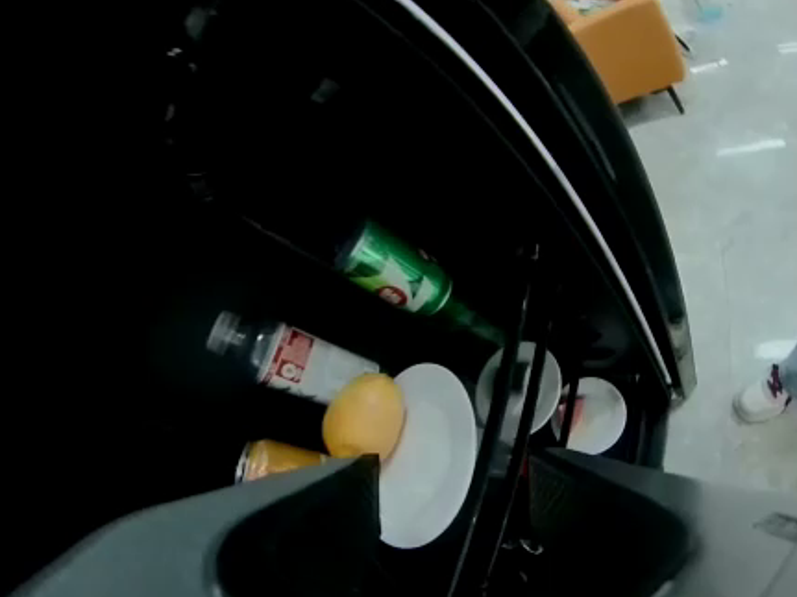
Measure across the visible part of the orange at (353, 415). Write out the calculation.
Physical span ≈ 6.7 cm
Endpoints: (324, 414), (404, 417)
Span in the image = √((404 - 324)² + (417 - 414)²) = 80 px
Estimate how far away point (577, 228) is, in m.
0.20
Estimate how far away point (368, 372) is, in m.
0.29
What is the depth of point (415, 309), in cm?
28.3
